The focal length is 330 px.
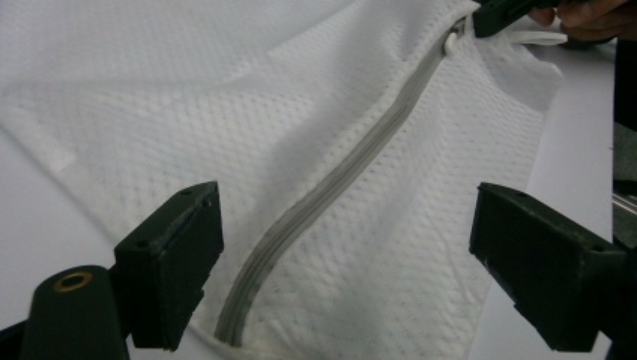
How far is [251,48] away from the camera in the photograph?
0.228 metres

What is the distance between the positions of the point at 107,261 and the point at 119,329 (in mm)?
103

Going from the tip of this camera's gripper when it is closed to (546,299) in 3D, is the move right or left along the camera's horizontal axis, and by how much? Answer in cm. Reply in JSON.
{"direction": "right", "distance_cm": 4.1}

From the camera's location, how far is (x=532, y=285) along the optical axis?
3.00 inches

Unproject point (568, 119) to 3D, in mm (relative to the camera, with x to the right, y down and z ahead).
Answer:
(189, -46, 245)

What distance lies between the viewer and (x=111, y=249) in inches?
5.46

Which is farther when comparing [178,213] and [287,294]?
[287,294]

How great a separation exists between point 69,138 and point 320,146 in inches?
5.10

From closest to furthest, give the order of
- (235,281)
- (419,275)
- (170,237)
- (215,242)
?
(170,237)
(215,242)
(235,281)
(419,275)

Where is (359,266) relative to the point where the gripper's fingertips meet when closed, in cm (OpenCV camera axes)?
(0.9, 3.2, 3.6)

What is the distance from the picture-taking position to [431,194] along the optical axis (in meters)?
0.182

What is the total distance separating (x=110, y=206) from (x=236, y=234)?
0.198 feet

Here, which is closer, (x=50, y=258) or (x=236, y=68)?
(x=50, y=258)

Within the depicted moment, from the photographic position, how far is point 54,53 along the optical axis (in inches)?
7.74

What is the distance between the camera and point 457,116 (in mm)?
224

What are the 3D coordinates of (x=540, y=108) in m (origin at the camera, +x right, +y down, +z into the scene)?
(0.169, -0.055, 0.246)

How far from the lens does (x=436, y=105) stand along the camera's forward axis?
225 mm

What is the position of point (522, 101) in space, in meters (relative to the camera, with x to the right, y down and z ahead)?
(0.155, -0.060, 0.247)

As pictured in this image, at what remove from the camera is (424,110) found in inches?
8.65

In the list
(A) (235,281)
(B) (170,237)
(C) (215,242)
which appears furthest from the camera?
(A) (235,281)

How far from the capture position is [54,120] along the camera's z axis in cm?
17.0

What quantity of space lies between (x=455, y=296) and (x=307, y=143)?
10.8 cm

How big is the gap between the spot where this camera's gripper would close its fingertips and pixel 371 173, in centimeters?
7.0

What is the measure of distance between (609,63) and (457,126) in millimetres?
210

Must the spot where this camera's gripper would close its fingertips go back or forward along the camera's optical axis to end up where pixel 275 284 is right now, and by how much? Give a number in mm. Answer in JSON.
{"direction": "forward", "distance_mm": 24}

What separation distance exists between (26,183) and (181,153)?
0.068 m

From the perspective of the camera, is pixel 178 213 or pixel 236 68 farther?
pixel 236 68
